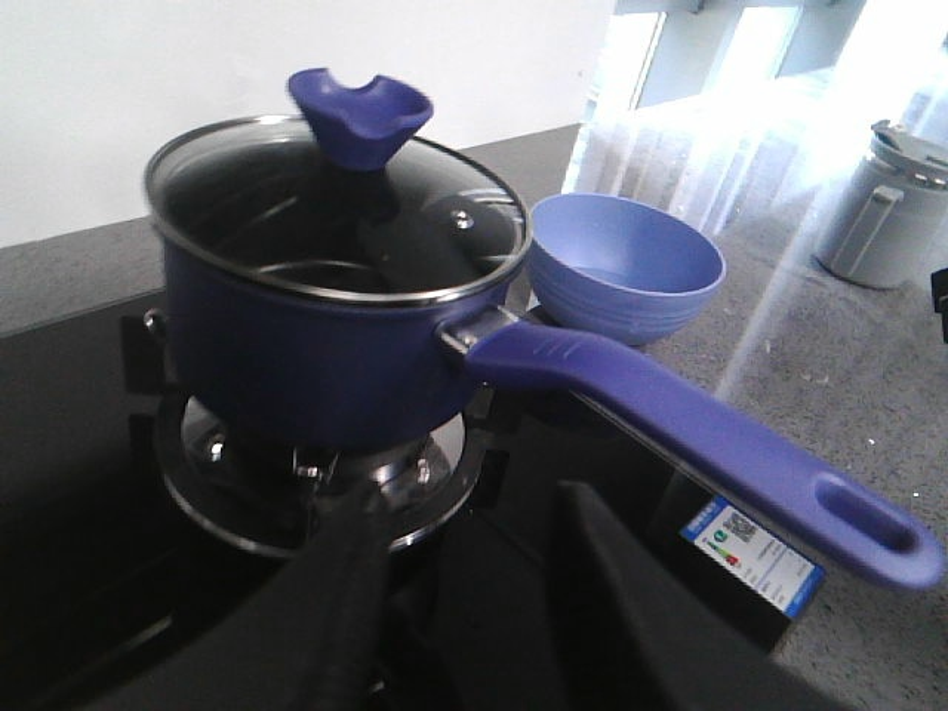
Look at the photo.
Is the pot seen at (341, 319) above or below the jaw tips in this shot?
above
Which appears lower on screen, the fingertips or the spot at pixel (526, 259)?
the fingertips
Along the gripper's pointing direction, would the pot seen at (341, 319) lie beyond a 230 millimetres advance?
no
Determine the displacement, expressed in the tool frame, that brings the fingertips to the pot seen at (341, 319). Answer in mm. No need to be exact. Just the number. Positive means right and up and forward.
[-48, -23, 164]
